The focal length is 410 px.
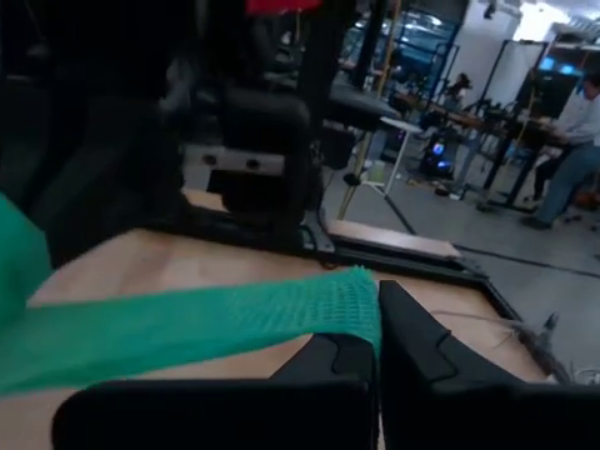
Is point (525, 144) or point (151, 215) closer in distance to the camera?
point (151, 215)

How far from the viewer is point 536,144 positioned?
4140 mm

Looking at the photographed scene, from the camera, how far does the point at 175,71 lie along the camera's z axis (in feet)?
0.62

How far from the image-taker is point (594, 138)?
3.72 metres

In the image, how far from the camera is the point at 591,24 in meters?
4.46

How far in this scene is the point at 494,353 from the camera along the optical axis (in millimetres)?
547

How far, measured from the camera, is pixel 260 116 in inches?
7.19

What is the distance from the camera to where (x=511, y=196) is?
4.46 metres

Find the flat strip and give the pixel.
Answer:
(176,328)

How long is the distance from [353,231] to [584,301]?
3.00 metres

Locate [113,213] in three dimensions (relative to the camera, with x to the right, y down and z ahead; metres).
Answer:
(-0.075, -0.005, 0.169)

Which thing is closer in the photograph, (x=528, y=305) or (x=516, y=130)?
(x=528, y=305)

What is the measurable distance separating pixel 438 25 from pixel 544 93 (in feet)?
4.88

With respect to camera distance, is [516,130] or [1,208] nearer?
[1,208]

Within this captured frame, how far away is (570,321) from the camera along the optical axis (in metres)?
2.55

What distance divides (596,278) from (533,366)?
147.09 inches

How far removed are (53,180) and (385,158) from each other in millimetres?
4882

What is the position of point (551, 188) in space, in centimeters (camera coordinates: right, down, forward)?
(265.9, -38.9, 409.4)
